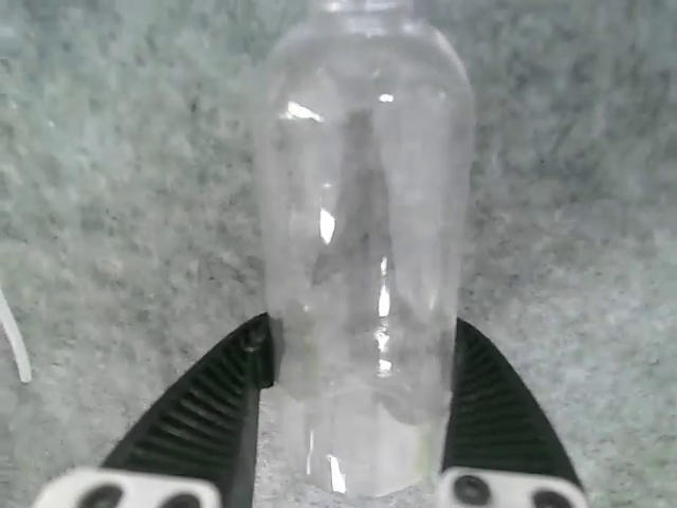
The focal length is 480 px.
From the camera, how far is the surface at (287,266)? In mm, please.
approximately 119 mm
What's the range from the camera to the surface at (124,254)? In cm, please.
approximately 13.5 cm
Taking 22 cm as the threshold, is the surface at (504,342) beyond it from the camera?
no
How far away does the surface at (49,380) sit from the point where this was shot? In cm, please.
approximately 16.1 cm
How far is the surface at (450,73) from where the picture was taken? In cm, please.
approximately 10.1 cm
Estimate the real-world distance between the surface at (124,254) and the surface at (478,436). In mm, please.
approximately 104 mm
